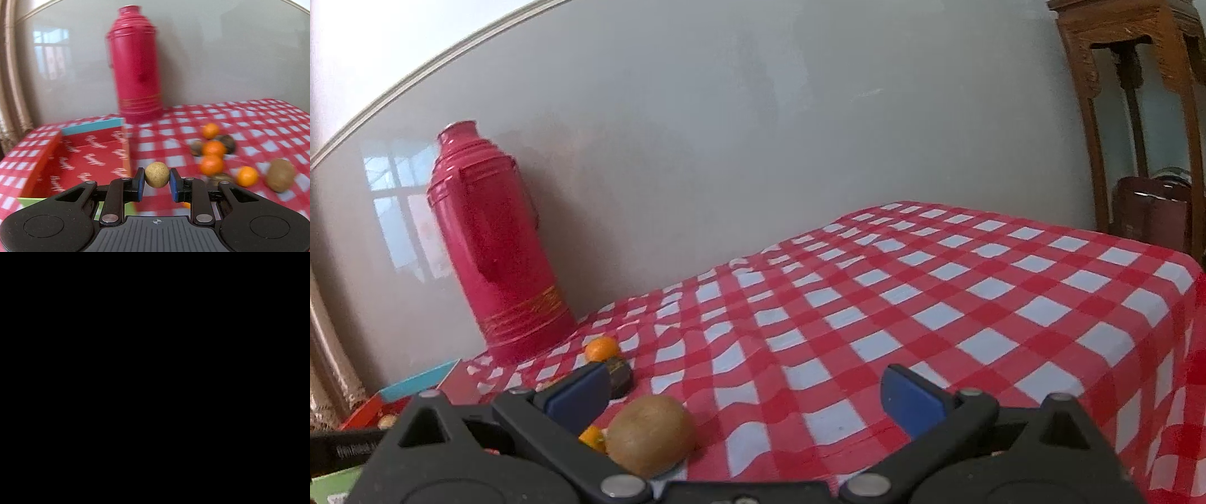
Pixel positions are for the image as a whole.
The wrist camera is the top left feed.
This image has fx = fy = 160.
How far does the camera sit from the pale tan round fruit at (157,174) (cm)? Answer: 13.1
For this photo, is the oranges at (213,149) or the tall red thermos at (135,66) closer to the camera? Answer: oranges
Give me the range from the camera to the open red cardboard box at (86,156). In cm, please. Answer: 33.3
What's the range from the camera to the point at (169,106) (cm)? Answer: 61.4
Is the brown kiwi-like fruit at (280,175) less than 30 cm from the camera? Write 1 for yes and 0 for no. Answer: 1
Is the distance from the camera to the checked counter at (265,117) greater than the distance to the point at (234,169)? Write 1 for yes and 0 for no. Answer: 1
